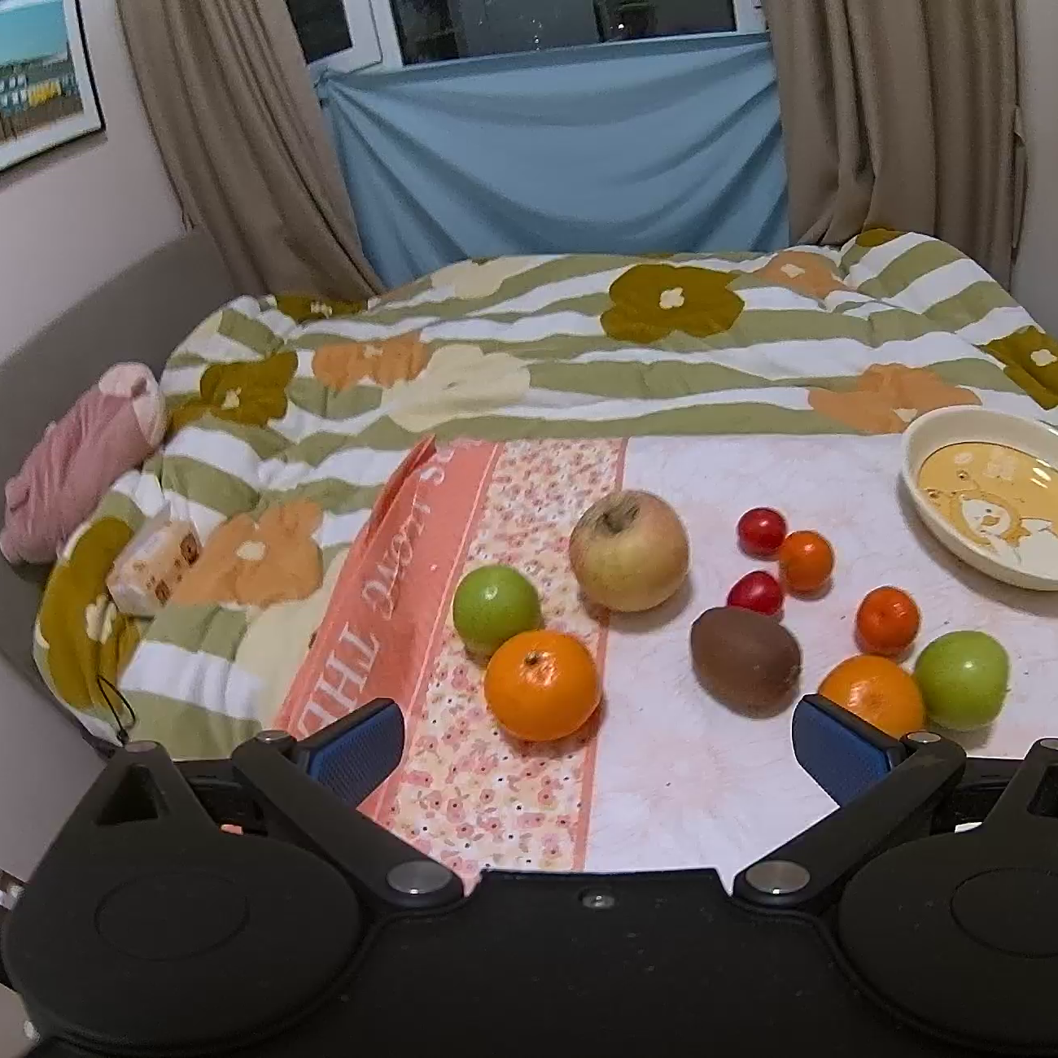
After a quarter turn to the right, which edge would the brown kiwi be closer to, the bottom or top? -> bottom
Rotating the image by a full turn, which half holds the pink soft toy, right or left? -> left
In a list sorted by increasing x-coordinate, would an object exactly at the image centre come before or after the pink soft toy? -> after
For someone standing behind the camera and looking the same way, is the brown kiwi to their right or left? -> right
